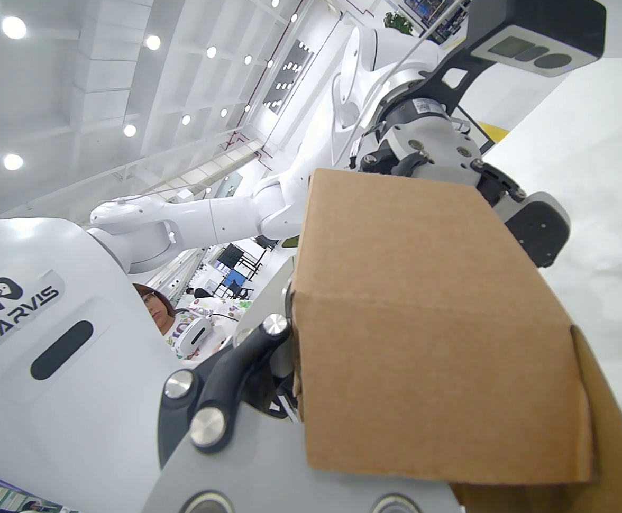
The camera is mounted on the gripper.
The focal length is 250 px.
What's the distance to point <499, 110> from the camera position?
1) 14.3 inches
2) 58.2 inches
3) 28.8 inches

2

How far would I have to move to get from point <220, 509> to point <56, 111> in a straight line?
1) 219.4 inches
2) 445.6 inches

1

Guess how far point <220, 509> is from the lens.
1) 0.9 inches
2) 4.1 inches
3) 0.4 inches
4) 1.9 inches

4

